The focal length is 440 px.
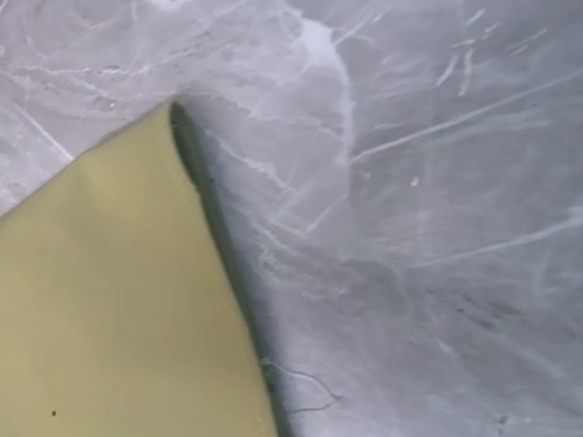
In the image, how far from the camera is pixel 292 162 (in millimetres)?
172

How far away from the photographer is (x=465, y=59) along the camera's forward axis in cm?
16.5

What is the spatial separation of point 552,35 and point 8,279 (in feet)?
0.708

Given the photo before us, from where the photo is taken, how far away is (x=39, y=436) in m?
0.169

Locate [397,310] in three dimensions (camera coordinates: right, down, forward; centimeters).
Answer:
(3.2, 2.9, 15.8)

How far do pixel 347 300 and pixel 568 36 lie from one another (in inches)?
3.64

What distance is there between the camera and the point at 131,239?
0.176 meters

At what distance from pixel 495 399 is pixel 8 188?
0.723ft

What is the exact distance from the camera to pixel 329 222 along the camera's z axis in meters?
0.166

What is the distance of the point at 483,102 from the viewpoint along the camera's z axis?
16.2 cm

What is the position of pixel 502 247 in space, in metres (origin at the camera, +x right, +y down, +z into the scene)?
(0.059, 0.009, 0.155)

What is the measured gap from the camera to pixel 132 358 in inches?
6.74

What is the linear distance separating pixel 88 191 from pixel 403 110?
0.123 m

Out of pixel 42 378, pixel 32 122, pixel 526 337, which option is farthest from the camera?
pixel 32 122

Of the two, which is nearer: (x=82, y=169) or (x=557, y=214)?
(x=557, y=214)

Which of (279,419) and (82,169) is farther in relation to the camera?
(82,169)

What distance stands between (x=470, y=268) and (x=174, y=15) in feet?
0.475

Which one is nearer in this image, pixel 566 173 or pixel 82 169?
pixel 566 173

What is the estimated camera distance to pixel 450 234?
0.519 ft

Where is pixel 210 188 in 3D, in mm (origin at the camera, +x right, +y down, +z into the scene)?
(-33, -11, 176)

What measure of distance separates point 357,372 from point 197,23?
142mm

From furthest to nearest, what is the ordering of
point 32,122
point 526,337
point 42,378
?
point 32,122 → point 42,378 → point 526,337

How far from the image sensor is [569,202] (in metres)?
0.154
